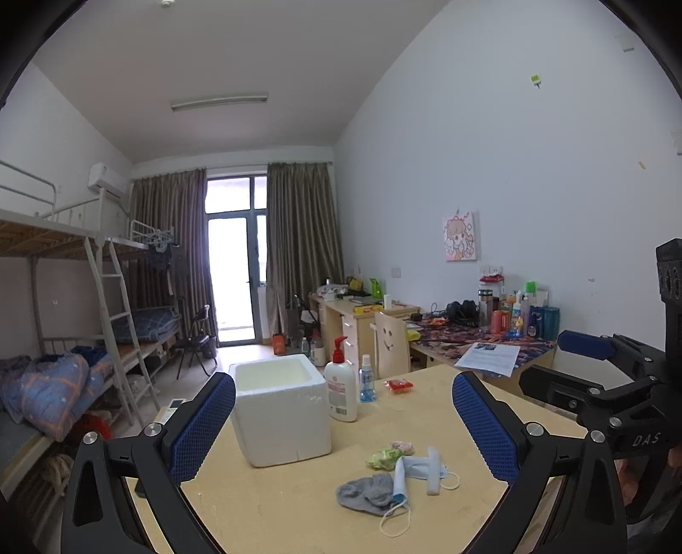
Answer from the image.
| front-most of the open white foam box at <279, 409>, the small blue sanitizer bottle at <367, 386> | the open white foam box |
| farther one between the grey sock at <367, 494> and the red packet at <399, 385> | the red packet |
| nearer the camera, the spot at <183, 199> or the white pump bottle at <341, 390> | the white pump bottle at <341, 390> |
| the spot at <329, 125> distance from viewpoint | 319.6 centimeters |
| the spot at <233, 418> camera range | 37.2 centimeters |
| the spot at <491, 462> camera depth | 6.7 centimeters |
| the spot at <362, 139> camera distance | 280.3 centimeters |
